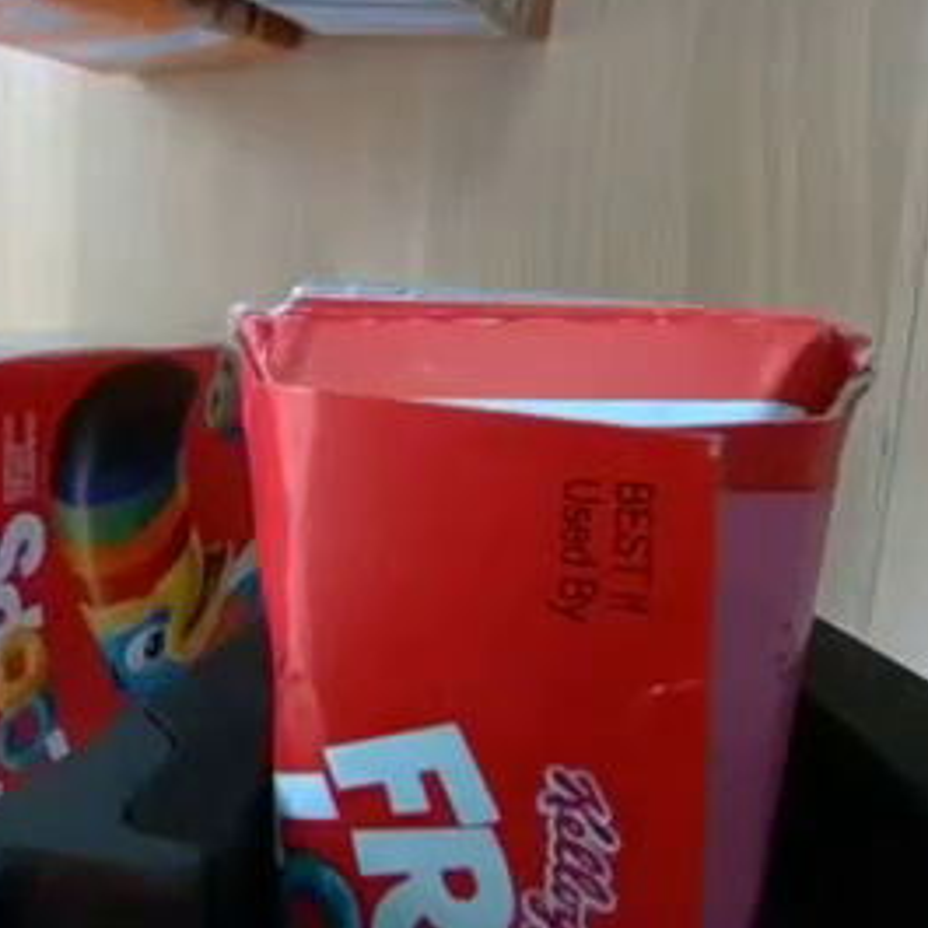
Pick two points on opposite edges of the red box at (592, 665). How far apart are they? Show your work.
Real span ≈ 3.1 cm
Opposite edges: (274, 665), (800, 665)
Apparent span = 800 - 274 = 526 px
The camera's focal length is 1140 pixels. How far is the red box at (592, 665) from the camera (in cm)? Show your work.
Depth = focal length * real span / apparent span = 1140 * 3.1 / 526 = 6.7 cm
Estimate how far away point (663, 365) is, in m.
0.064
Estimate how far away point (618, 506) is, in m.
0.062
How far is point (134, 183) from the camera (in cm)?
23.1
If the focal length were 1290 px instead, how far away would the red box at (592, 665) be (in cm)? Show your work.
Depth = focal length * real span / apparent span = 1290 * 3.1 / 526 = 7.6 cm
